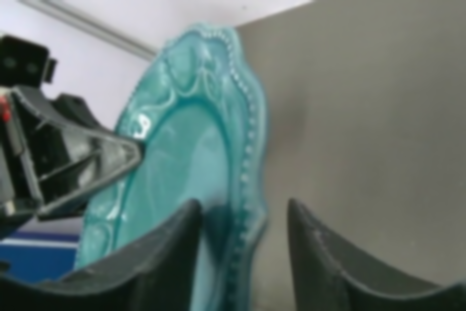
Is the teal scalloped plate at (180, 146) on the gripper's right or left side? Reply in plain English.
Left, that's it.
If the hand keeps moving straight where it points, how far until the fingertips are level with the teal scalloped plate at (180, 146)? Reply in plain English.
2.2 inches along the approach axis.
